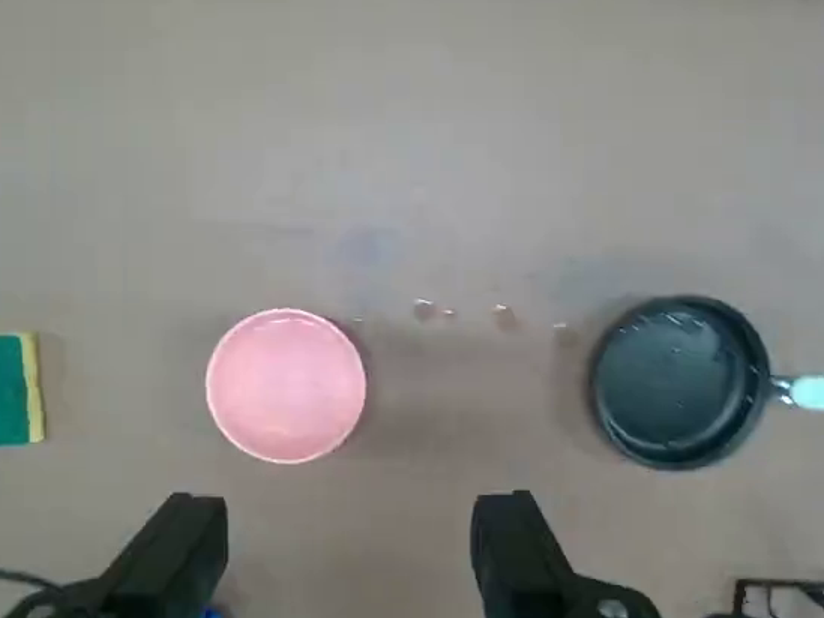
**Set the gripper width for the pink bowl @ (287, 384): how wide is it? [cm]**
14.0 centimeters

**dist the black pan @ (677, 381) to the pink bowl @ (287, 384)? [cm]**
36.9 centimeters

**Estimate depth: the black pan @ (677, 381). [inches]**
21.7 inches

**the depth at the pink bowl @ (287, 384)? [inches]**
20.9 inches

